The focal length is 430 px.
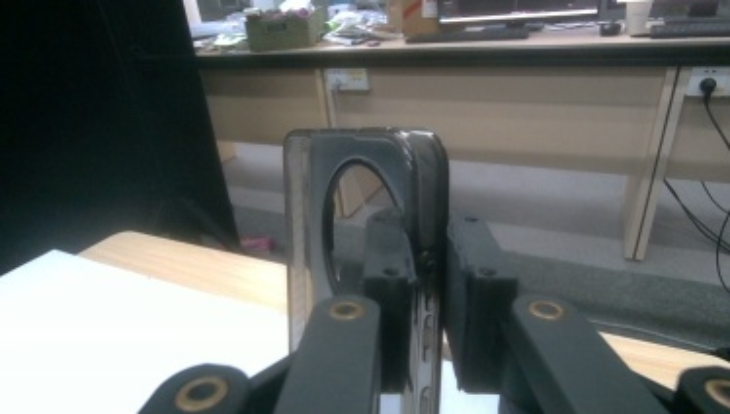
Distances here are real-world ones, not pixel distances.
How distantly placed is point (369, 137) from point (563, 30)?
1.670 meters

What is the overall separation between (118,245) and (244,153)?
2346 millimetres

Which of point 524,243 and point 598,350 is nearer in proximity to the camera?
point 598,350

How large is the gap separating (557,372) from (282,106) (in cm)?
190.1

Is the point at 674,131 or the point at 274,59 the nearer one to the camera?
the point at 674,131

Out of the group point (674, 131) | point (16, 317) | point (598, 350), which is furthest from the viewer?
point (674, 131)

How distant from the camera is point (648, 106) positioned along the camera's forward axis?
1.248 metres

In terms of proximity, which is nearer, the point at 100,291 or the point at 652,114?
the point at 100,291

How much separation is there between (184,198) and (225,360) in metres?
1.286

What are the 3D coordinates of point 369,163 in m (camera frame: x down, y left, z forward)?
(-0.012, -0.001, 0.115)

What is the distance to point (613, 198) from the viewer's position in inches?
75.10

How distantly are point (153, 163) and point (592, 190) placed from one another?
189.1 cm

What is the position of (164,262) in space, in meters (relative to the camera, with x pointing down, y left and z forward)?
(0.075, 0.267, 0.576)

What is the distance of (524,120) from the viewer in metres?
1.447

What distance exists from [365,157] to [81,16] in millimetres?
1583

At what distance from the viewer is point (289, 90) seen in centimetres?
180.4

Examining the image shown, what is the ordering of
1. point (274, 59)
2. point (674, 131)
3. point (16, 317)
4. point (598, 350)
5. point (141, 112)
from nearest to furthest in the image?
point (598, 350) < point (16, 317) < point (674, 131) < point (141, 112) < point (274, 59)

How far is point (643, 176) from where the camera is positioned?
1.354m

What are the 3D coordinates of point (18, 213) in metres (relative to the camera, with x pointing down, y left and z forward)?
(0.019, 0.926, 1.166)

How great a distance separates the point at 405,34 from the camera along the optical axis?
1.720 m

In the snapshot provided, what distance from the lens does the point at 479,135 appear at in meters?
1.550

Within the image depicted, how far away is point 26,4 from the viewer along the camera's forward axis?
47.22 inches

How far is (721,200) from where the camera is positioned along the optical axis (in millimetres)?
1516
